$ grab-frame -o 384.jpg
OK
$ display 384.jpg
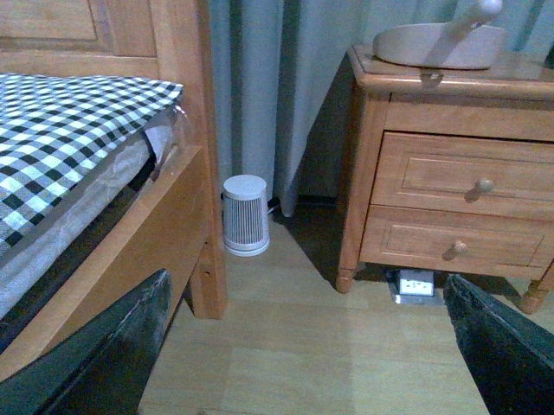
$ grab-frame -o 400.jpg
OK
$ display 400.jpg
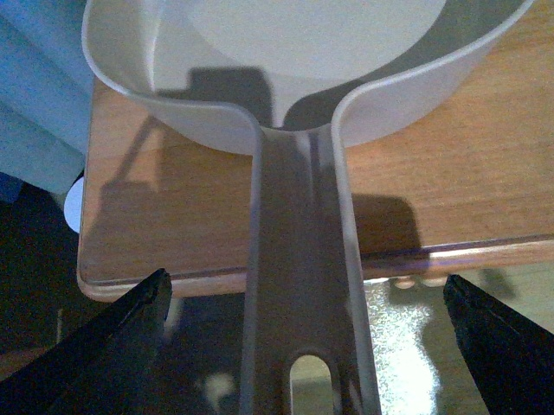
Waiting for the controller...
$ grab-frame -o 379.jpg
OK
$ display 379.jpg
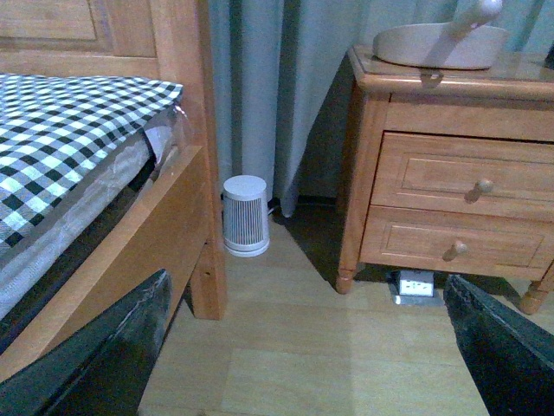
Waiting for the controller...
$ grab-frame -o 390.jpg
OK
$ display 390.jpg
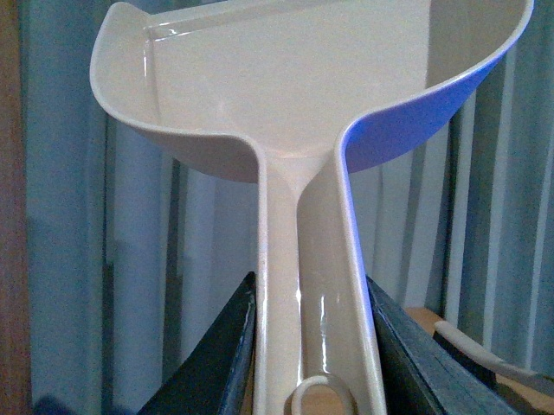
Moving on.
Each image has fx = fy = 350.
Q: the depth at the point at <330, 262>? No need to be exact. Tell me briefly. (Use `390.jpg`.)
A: About 9 cm.
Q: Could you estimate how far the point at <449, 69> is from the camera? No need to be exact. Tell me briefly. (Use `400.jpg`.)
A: Maybe 12 cm.
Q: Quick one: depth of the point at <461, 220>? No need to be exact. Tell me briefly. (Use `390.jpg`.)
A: About 80 cm from the camera.
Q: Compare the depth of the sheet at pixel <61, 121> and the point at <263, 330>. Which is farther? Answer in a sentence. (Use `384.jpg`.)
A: The point at <263, 330> sits farther back.
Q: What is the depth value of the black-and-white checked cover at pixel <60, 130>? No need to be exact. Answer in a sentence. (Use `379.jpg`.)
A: The depth is 29 cm.
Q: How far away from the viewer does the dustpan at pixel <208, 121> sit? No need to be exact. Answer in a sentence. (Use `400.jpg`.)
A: Its depth is about 14 cm.
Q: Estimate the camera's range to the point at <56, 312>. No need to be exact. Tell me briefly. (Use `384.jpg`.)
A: Roughly 25 cm.
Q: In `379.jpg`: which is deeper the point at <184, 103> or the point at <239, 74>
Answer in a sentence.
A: I think the point at <239, 74>.
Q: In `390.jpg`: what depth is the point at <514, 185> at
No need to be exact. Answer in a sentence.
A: It's 77 cm away.
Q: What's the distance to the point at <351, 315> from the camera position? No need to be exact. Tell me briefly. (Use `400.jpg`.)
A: Roughly 8 cm from the viewpoint.
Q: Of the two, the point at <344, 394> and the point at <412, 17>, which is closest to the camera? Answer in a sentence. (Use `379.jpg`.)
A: That's the point at <344, 394>.
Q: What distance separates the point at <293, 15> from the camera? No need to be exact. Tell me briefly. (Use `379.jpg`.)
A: Around 81 cm.
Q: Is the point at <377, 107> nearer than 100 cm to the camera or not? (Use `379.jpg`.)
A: yes
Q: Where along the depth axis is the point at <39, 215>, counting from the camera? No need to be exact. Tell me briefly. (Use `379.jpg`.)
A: Close to 25 cm.
